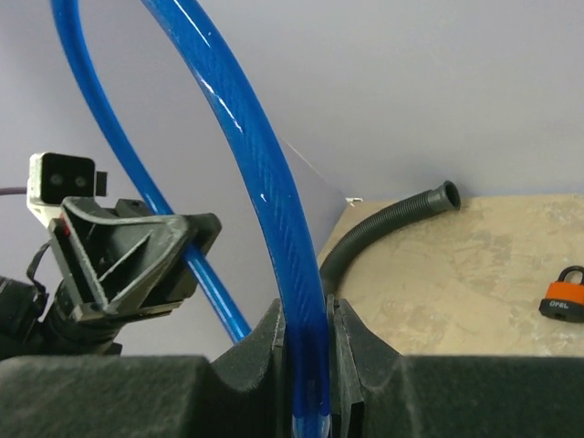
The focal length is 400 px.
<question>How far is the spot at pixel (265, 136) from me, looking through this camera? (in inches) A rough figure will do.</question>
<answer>4</answer>
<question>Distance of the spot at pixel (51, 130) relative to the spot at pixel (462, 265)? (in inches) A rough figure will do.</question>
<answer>28</answer>
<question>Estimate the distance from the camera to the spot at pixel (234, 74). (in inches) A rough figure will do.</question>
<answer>4</answer>
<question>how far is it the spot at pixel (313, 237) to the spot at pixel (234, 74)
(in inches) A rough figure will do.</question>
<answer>33</answer>
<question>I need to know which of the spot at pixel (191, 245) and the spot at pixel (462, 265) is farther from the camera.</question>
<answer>spot at pixel (462, 265)</answer>
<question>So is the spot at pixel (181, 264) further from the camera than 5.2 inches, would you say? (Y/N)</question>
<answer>Y.</answer>
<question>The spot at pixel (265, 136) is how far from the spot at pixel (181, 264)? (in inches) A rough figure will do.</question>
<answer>7</answer>
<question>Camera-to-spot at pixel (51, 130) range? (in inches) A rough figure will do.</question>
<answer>27</answer>
